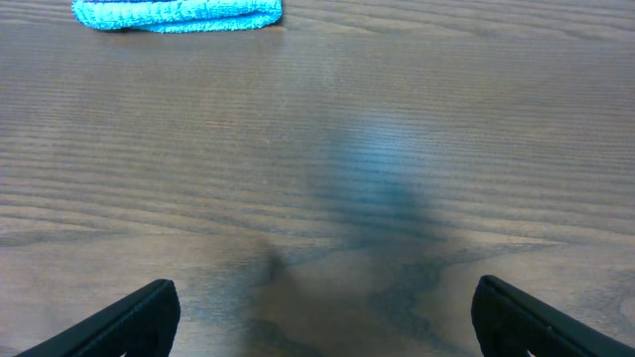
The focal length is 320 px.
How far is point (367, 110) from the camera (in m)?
0.229
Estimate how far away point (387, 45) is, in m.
0.262
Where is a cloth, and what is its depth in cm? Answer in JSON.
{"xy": [160, 15], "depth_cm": 25.1}
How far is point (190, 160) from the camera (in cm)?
20.8
